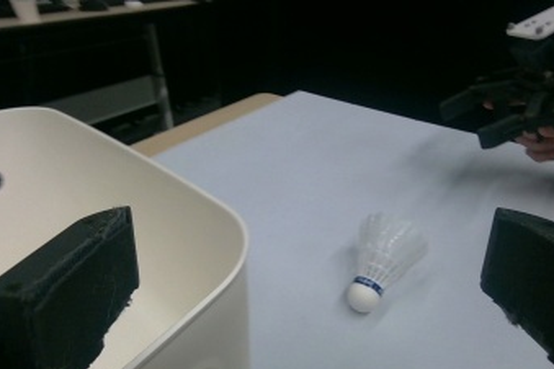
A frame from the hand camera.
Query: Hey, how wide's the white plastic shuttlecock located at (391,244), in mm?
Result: Approx. 44 millimeters
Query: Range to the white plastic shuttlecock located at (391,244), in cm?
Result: Approx. 29.8 centimeters
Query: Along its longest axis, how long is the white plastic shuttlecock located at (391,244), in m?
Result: Approx. 0.072 meters
